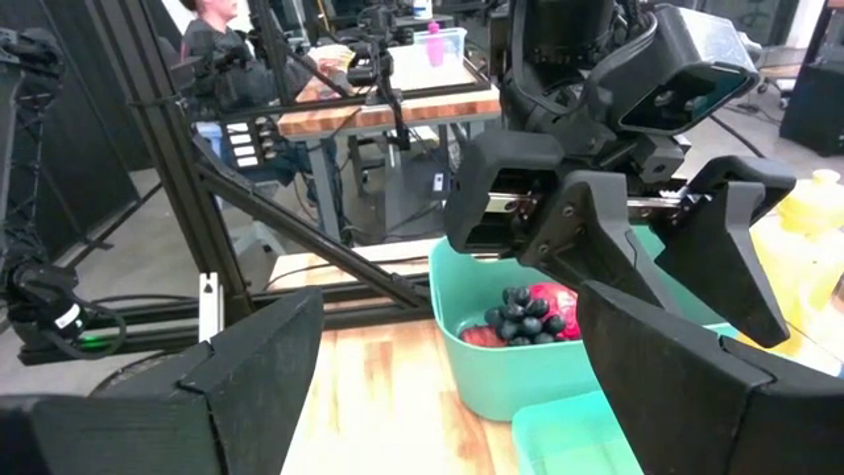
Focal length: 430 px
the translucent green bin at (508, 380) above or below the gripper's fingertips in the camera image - Below
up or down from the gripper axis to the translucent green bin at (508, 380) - Down
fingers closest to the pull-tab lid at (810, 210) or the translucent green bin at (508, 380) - The translucent green bin
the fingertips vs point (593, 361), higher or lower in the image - Higher
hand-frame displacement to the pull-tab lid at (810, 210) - Right: 32.0 cm, down: 5.0 cm and forward: 24.7 cm
